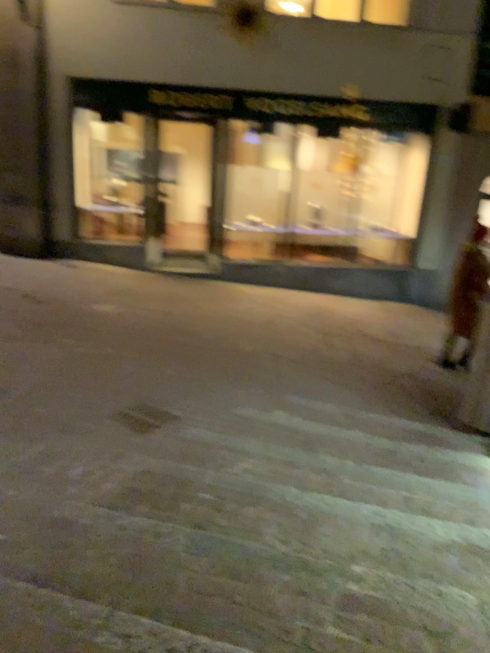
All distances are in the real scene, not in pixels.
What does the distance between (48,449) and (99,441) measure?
1.03ft

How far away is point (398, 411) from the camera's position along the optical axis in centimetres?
492

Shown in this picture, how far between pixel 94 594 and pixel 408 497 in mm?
1823

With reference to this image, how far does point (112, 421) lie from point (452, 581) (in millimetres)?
2316

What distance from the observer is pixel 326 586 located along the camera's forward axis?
2.13m

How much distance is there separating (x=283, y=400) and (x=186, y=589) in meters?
2.73

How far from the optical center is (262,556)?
2303 mm

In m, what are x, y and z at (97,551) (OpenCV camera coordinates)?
(-0.60, 0.95, 2.24)

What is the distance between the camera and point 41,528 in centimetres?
237

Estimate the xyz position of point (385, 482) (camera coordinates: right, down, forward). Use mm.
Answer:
(837, 964, 3248)

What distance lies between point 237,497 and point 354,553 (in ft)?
2.26

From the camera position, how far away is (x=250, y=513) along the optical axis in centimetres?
267

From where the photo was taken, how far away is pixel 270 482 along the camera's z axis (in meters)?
3.06

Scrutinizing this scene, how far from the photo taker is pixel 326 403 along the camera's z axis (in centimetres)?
481

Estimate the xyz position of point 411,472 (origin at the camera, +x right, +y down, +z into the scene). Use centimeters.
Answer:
(106, 97, 349)

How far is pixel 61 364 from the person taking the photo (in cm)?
454

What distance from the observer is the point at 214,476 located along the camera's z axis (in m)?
3.06
